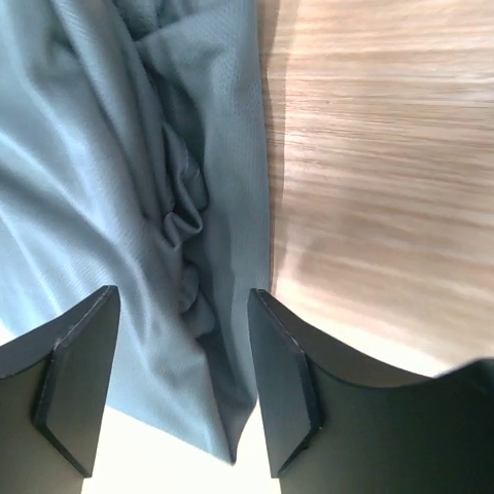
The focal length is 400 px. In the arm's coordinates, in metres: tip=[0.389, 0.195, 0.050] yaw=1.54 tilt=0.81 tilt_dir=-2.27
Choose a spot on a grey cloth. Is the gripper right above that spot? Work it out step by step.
Grey cloth: pixel (87, 141)
Where the gripper would land: (218, 273)
Error right in the image ≈ -0.042 m
Error up in the image ≈ 0.052 m
Image right, in the arm's axes = (cos(yaw), sin(yaw)) = (cos(1.54), sin(1.54)) = (0.031, 1.000)
Image up, in the arm's axes = (-sin(yaw), cos(yaw)) = (-1.000, 0.031)
Move = error right * image right + error up * image up = -0.042 * (0.031, 1.000) + 0.052 * (-1.000, 0.031) = (-0.053, -0.040) m
Goal = tip + move = (0.389, 0.195) + (-0.053, -0.040) = (0.336, 0.155) m
Length of the move = sqrt((-0.053)^2 + (-0.040)^2) = 0.066 m
Lined up (within 0.02 m)? 0.066 >= 0.02, so no
